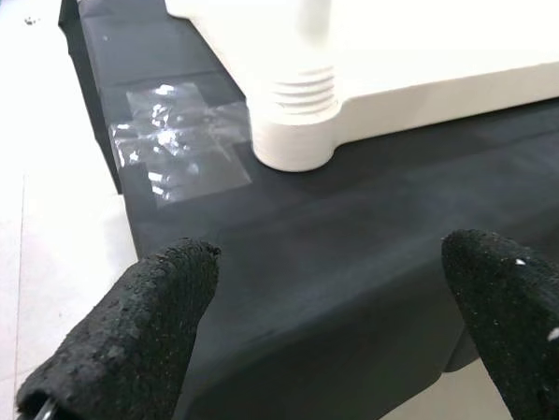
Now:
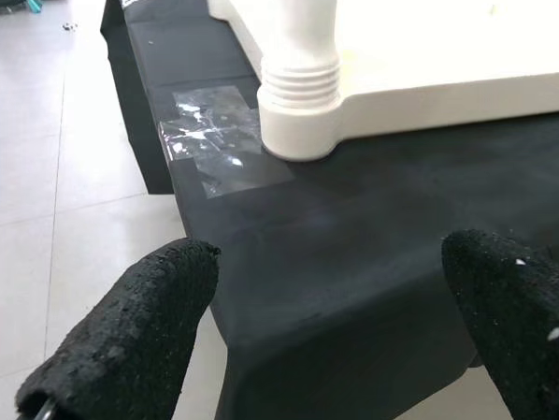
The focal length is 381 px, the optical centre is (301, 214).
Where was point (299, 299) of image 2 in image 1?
[255, 314]
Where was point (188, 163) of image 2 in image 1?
[139, 168]
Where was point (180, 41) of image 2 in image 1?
[137, 37]
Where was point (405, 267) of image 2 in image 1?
[367, 273]
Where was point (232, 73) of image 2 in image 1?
[191, 70]
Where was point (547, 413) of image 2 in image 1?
on the gripper
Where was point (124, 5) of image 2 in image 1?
out of view
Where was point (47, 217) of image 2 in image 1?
[14, 222]
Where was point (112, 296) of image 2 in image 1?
on the gripper
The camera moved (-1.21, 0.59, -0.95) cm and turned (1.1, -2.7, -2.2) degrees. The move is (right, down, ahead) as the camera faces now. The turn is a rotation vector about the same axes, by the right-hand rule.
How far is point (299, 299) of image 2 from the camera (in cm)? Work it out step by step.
Match in image 1: (255, 314)
Lens distortion: small
Without the rotation = (255, 314) rotated by (-1.1, 2.7, 2.2) degrees = (269, 320)
Disparity in x = 269 - 299 = -30 px
Pixels from centre = 269 - 301 = -32 px
Depth = (focal length · move right - pixels from centre · move ahead) / disparity = (381 · (-1.21) - (-32) · (-0.95)) / (-30) = (-461.01 - 30.4) / (-30) = -491.41 / (-30) = 16.4 cm
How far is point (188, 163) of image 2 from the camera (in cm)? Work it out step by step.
Match in image 1: (139, 168)
Lens distortion: small
Without the rotation = (139, 168) rotated by (-1.1, 2.7, 2.2) degrees = (162, 170)
Disparity in x = 162 - 188 = -26 px
Pixels from centre = 162 - 301 = -139 px
Depth = (focal length · move right - pixels from centre · move ahead) / disparity = (381 · (-1.21) - (-139) · (-0.95)) / (-26) = (-461.01 - 132.05) / (-26) = -593.06 / (-26) = 22.8 cm
